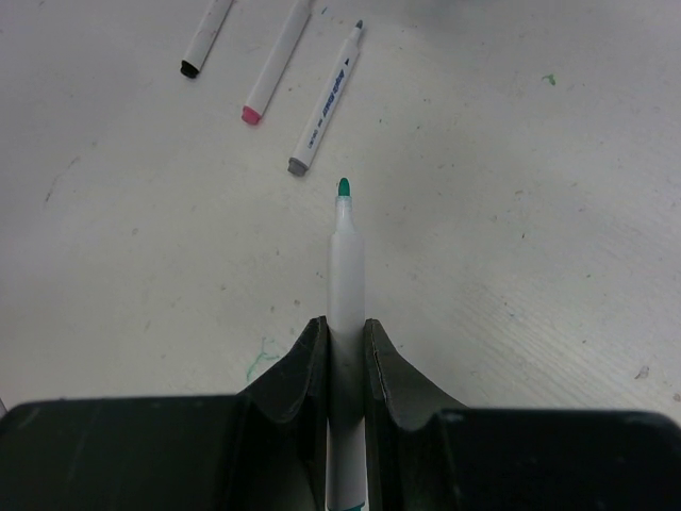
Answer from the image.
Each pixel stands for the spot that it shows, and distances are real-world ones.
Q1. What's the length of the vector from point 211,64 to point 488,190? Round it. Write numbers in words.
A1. twenty-two centimetres

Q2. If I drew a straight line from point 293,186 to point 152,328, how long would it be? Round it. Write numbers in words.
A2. thirteen centimetres

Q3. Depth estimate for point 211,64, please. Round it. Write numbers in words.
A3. thirty-one centimetres

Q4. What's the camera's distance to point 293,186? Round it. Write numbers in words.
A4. twenty-six centimetres

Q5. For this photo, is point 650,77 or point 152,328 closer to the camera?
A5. point 650,77

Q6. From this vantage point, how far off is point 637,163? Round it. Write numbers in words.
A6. twenty-one centimetres

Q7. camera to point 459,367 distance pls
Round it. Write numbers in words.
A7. twenty-one centimetres

